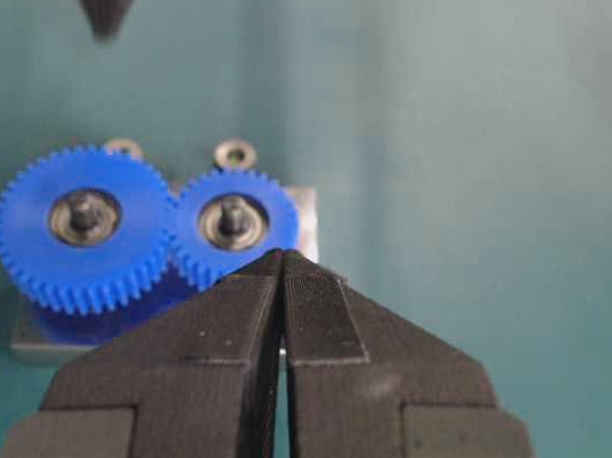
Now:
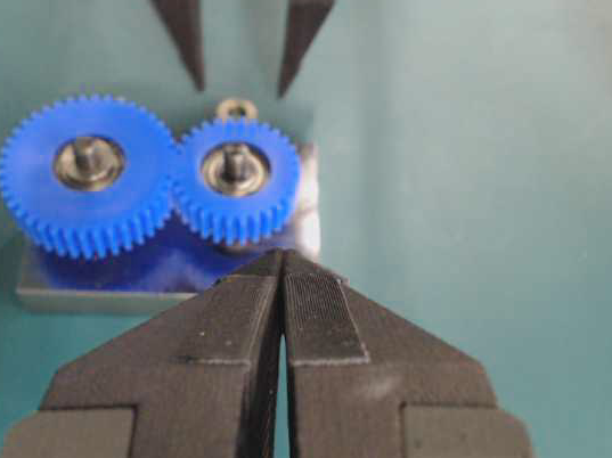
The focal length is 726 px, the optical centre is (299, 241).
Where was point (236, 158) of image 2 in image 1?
[234, 213]
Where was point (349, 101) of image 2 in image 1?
[347, 143]
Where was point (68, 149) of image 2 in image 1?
[64, 204]
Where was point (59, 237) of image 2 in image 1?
[55, 294]
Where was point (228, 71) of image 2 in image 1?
[225, 113]
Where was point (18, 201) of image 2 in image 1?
[14, 258]
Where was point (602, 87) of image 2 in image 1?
[601, 123]
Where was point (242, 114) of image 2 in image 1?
[240, 158]
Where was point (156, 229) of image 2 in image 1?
[153, 283]
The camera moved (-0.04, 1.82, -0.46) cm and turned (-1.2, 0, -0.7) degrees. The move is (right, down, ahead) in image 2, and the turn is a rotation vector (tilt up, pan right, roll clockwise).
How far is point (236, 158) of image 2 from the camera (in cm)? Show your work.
In image 1: (234, 213)
Lens distortion: small
Without the rotation = (234, 213) rotated by (1.2, 0, 0.7) degrees = (234, 197)
Parallax in y = 197 − 158 = 39 px
Pixels from centre = 197 − 241 = -44 px
Depth = (focal length × move down − pixels from centre × move ahead) / parallax = (726 × 1.82 − (-44) × (-0.46)) / 39 = (1321.32 − 20.24) / 39 = 1301.08 / 39 = 33.4 cm
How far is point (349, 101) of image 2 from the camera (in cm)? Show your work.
In image 1: (347, 143)
Lens distortion: small
Without the rotation = (347, 143) rotated by (1.2, 0, 0.7) degrees = (348, 128)
Parallax in y = 128 − 101 = 27 px
Pixels from centre = 128 − 241 = -113 px
Depth = (focal length × move down − pixels from centre × move ahead) / parallax = (726 × 1.82 − (-113) × (-0.46)) / 27 = (1321.32 − 51.98) / 27 = 1269.34 / 27 = 47.0 cm
